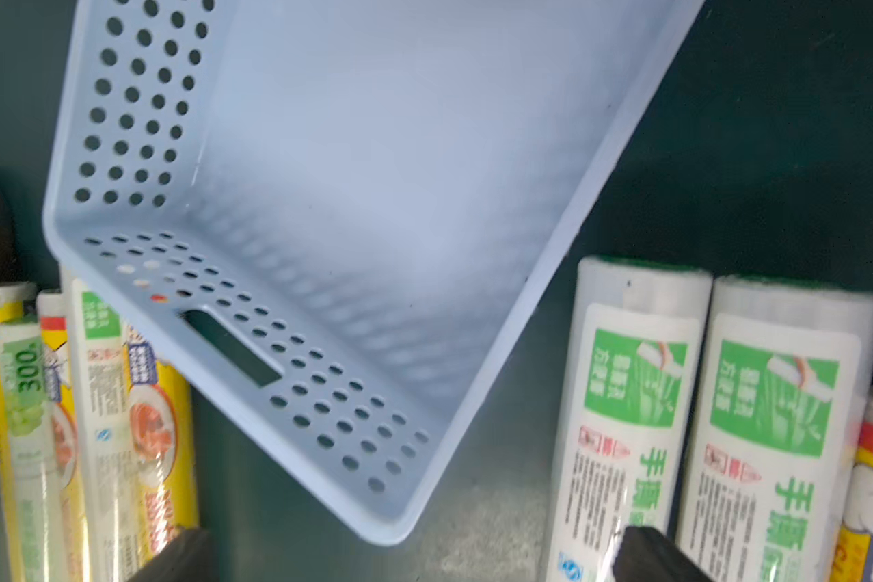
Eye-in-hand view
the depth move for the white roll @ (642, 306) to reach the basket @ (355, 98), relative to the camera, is farther
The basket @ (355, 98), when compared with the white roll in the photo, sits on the left.
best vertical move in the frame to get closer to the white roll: up
